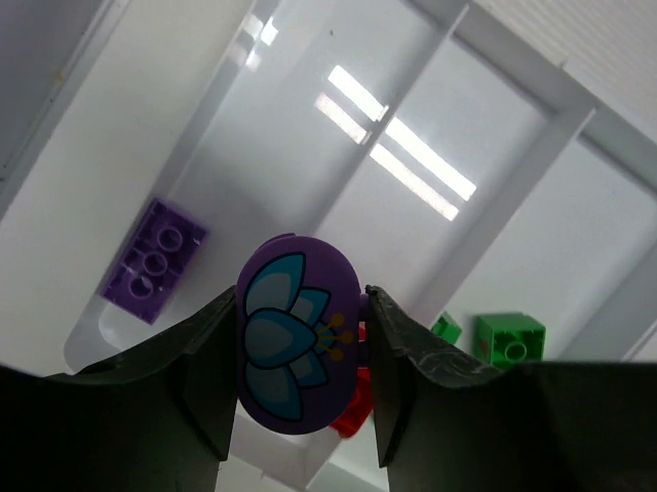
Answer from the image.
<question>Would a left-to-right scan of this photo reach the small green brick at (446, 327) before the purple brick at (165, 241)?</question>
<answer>no</answer>
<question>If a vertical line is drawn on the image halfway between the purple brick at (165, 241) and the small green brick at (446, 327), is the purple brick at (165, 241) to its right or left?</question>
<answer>left</answer>
